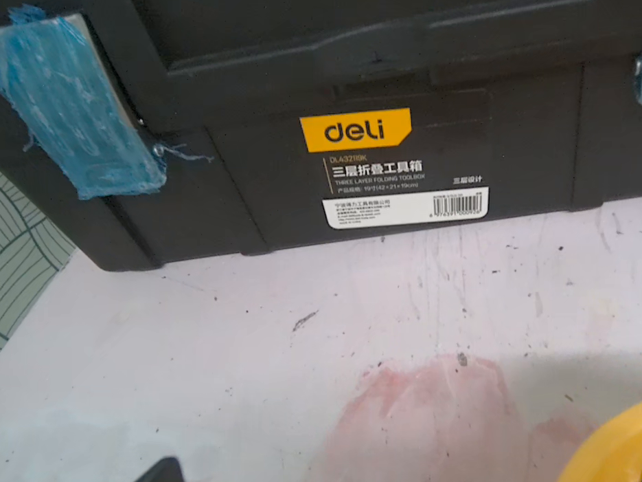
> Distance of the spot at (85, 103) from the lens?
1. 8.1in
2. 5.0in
1.
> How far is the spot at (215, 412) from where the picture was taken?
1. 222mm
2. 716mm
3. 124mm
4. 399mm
1.
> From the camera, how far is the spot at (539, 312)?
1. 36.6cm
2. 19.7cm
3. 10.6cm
2.
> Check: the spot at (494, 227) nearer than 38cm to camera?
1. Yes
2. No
1.
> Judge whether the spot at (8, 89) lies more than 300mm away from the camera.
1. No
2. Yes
1.
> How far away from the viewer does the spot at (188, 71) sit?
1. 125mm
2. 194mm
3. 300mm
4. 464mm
2.
